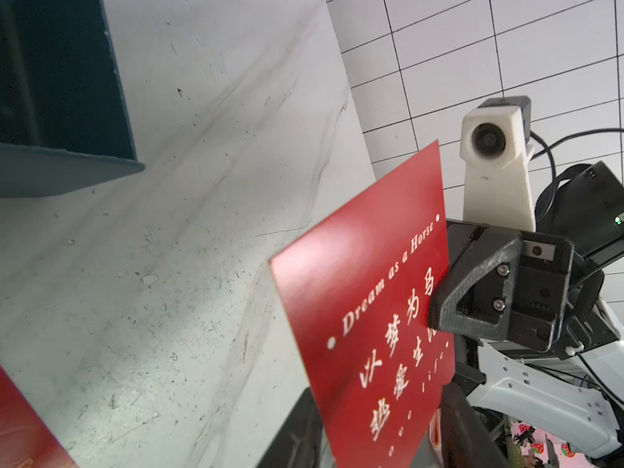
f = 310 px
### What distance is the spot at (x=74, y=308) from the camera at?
About 17.9 cm.

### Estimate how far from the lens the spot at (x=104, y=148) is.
About 15.3 cm.

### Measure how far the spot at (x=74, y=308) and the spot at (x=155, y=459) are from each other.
About 9.2 cm.

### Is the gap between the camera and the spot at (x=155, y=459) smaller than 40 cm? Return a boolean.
True

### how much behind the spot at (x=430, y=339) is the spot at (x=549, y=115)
About 30.7 cm.

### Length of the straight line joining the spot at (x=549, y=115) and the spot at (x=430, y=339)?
About 52.2 cm.

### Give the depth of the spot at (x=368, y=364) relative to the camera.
About 11.0 cm.

